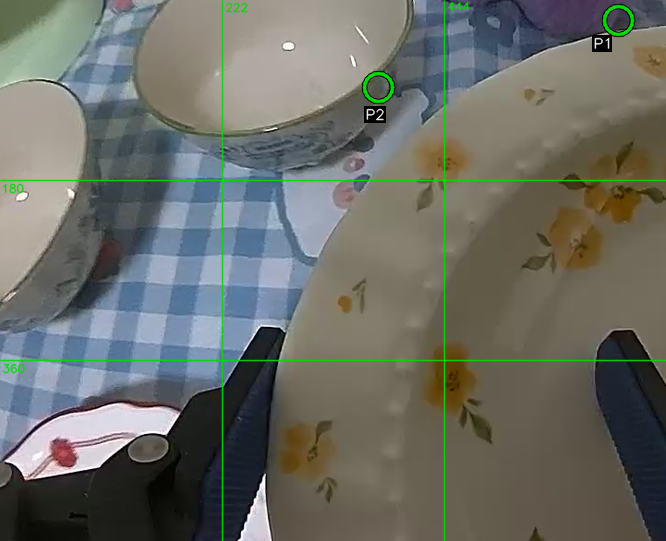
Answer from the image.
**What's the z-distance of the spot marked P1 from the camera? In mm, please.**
277

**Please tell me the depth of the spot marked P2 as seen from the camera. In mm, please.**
213

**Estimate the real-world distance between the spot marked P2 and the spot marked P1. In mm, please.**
176

